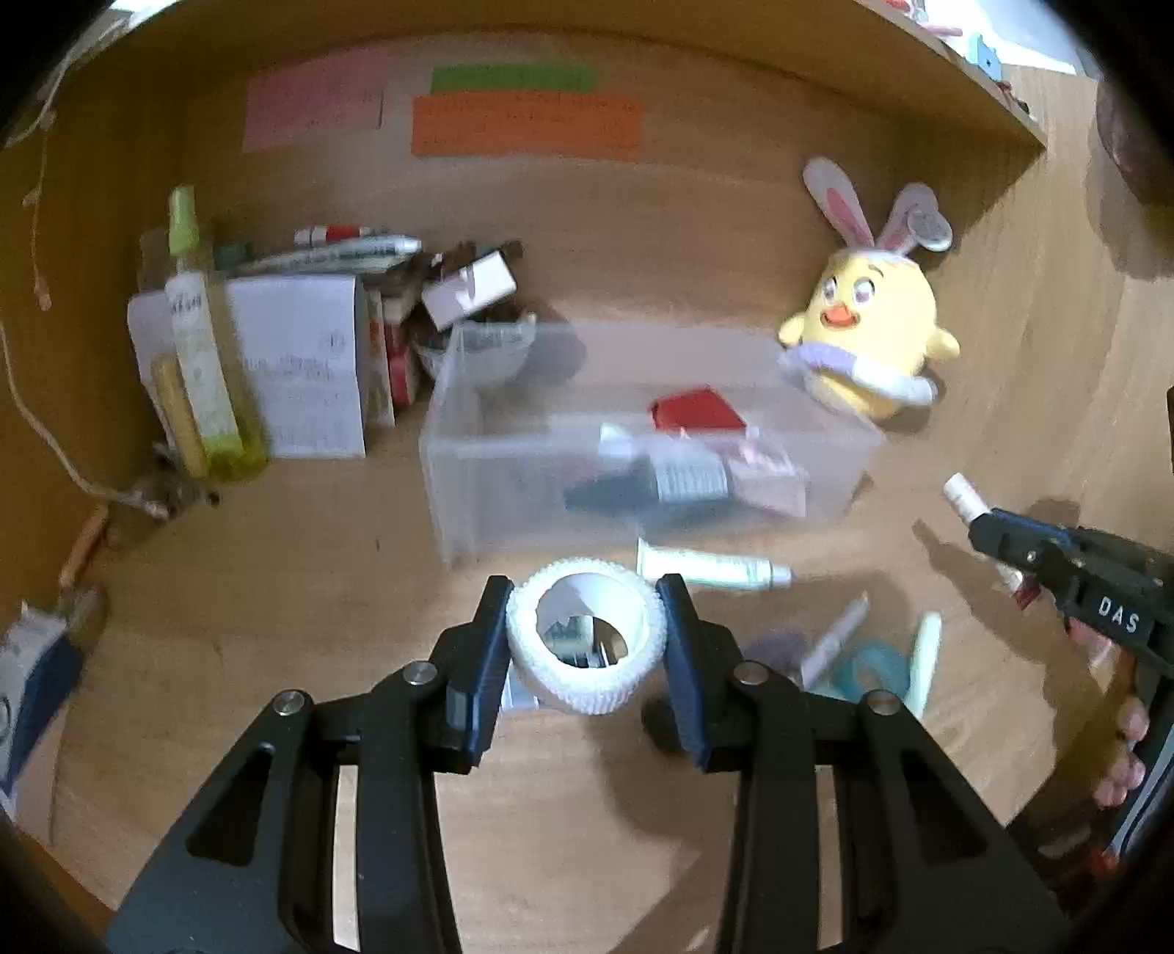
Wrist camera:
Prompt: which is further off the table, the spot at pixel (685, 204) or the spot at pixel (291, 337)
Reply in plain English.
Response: It's the spot at pixel (685, 204).

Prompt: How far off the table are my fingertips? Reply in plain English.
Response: I'd estimate 3.0 inches.

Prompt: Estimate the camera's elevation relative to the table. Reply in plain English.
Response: The camera is at 7.1 inches.

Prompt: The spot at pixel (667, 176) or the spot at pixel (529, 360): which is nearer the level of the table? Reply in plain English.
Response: The spot at pixel (529, 360) is lower.

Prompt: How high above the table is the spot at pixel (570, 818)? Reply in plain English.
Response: It's 0.0 inches up.

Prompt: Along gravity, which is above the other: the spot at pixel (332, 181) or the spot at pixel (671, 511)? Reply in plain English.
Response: It's the spot at pixel (332, 181).

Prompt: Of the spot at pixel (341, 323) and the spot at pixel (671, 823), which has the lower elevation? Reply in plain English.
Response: It's the spot at pixel (671, 823).

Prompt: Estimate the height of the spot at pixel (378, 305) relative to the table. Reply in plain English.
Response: Its height is 3.9 inches.

